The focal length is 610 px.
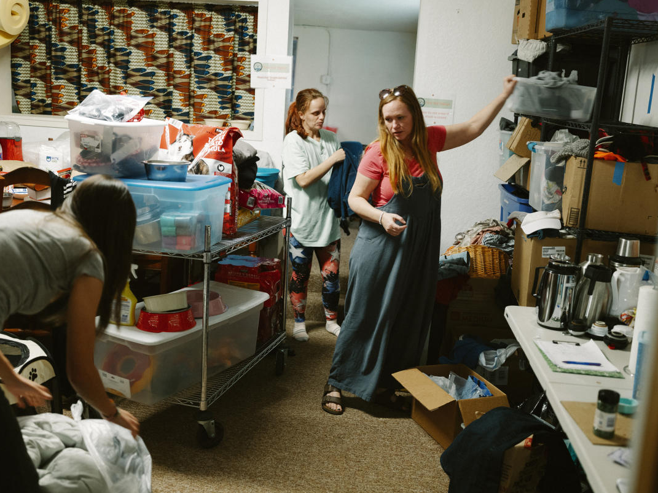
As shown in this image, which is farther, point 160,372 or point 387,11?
point 387,11

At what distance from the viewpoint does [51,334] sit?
2682 millimetres

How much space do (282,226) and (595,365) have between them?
171 centimetres

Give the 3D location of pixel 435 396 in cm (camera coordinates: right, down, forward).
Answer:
(43, 61, 247)

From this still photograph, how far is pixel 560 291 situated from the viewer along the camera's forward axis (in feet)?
6.20

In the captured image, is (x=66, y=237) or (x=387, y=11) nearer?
(x=66, y=237)

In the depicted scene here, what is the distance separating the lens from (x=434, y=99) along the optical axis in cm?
398

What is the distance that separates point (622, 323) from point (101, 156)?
188 centimetres

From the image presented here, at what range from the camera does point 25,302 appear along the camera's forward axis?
4.49 ft

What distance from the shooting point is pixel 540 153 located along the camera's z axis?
2.83 m

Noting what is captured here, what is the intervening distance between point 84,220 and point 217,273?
1592 millimetres

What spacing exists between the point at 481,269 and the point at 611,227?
0.76 metres

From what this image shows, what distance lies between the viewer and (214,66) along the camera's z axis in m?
3.97

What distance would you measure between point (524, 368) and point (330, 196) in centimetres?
130

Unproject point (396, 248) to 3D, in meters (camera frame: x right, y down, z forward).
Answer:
(0.29, 0.01, 2.61)

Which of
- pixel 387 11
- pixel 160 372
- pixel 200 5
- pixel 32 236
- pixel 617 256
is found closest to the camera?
pixel 32 236

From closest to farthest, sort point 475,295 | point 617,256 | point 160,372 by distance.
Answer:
point 617,256 → point 160,372 → point 475,295

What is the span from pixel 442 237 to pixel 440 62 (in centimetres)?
116

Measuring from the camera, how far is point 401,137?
100 inches

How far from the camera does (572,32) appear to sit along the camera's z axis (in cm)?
276

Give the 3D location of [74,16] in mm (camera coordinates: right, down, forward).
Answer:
(-1668, -1511, 3959)

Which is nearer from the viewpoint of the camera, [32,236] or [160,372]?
[32,236]

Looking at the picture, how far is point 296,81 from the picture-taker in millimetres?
8986
